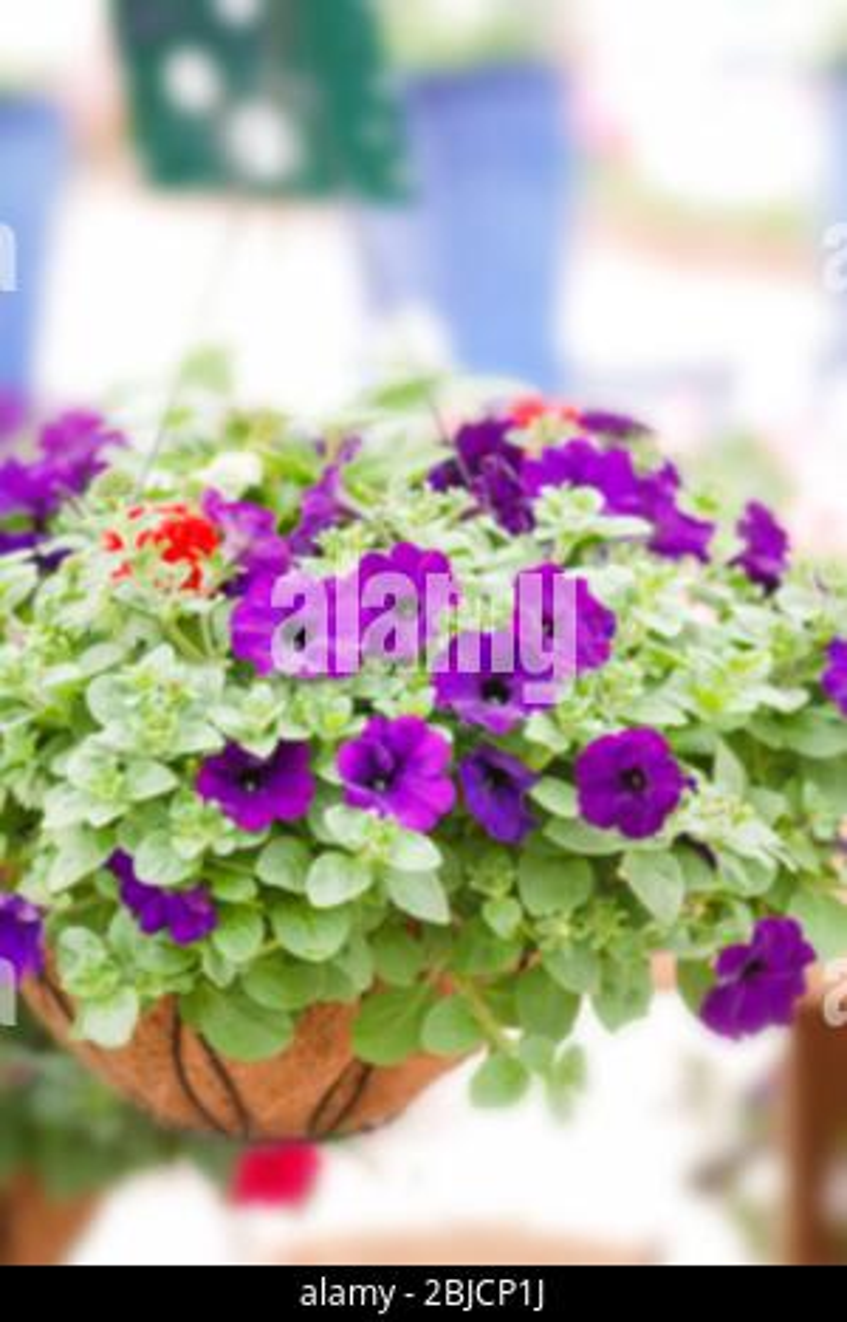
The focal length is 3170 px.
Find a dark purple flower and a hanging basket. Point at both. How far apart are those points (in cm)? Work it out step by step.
Dark purple flower: pixel (300, 625), depth ~ 170.4 cm
Hanging basket: pixel (247, 1088), depth ~ 179.4 cm
Gap in the image plane ~ 26.3 cm
Depth gap = 179.4 - 170.4 = 9.0 cm
Total distance = sqrt(gap in the image plane**2 + depth gap**2) = sqrt(26.3**2 + 9.0**2) = 27.8 cm
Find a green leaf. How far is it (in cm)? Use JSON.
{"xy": [238, 1023], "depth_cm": 169.4}
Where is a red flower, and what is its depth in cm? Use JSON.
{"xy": [173, 540], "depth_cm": 174.6}
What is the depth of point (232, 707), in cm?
168.8
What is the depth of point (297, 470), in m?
1.897
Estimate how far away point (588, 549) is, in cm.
181.1
